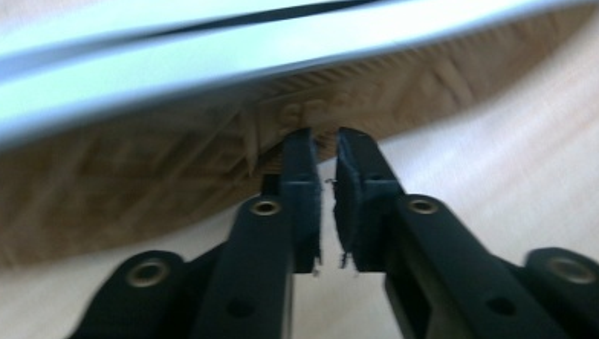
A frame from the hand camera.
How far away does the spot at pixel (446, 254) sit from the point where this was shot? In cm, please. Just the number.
6.2
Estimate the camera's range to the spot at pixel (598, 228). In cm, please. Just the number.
16.0
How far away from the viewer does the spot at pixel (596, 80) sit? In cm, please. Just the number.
16.2
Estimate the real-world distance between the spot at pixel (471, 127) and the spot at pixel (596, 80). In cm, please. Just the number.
7.0
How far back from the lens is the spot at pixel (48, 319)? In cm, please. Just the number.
14.5
